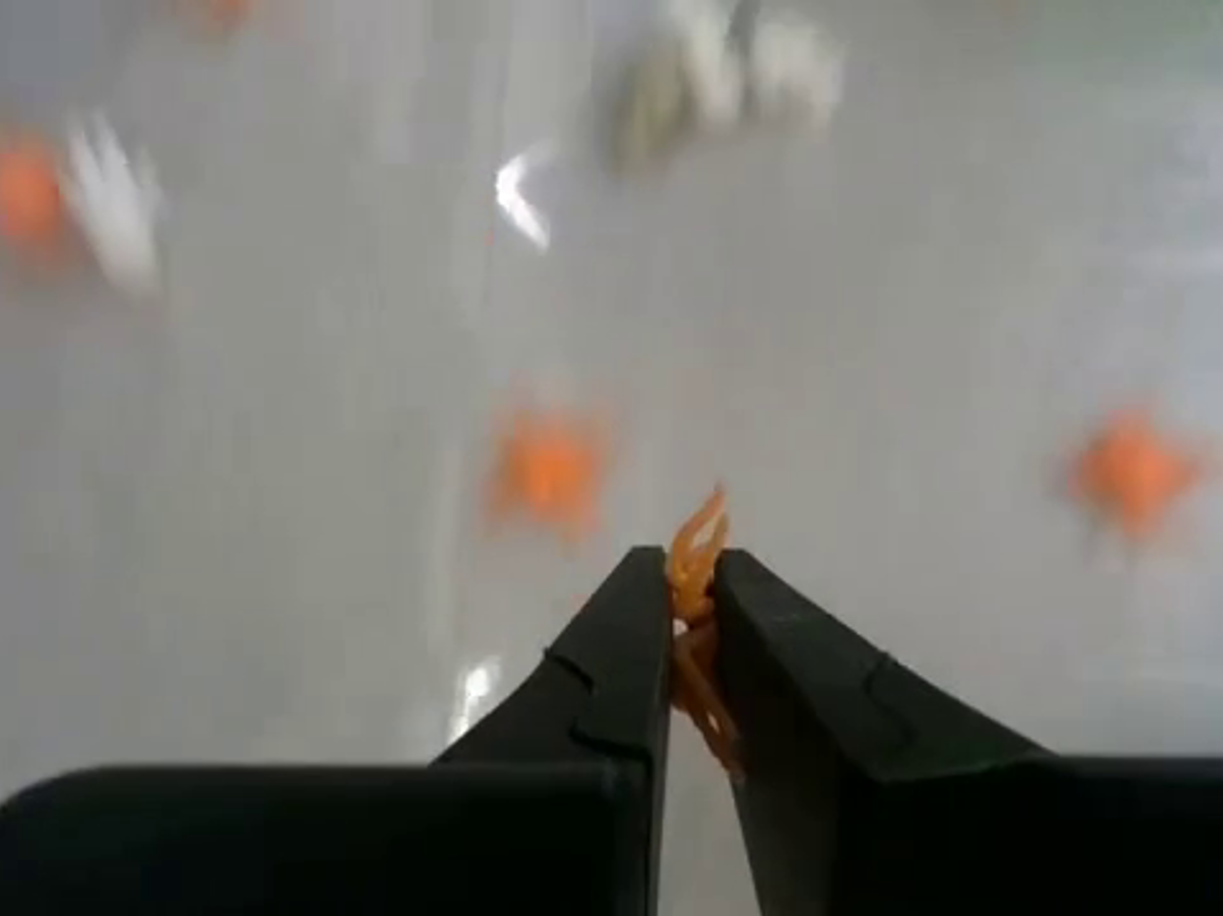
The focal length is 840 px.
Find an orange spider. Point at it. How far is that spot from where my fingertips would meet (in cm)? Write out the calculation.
Where the fingertips would meet: at (708, 598), depth ~ 10.9 cm
Orange spider: at (1134, 469), depth ~ 17.8 cm
Ahead = object depth - fingertip depth = 17.8 - 10.9 = 6.9 cm
Right of the fingertips ~ 9.8 cm
Down from the fingertips ~ -1.6 cm
Straight-line distance = sqrt(ahead**2 + right**2 + down**2) = sqrt(6.9**2 + 9.8**2 + (-1.6)**2) = 12.1 cm
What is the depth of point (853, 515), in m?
0.17
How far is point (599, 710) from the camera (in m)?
0.07
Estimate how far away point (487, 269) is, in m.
0.19
